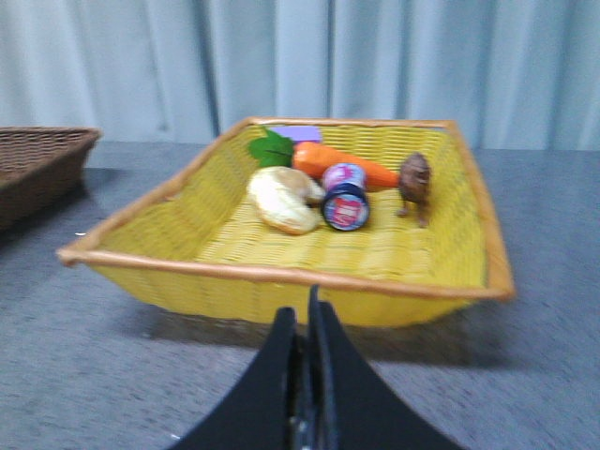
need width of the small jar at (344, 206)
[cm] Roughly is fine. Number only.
4
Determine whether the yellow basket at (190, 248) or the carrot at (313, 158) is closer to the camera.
yellow basket
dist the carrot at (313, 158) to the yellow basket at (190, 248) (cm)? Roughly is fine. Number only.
18
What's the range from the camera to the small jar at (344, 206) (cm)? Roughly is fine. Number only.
46
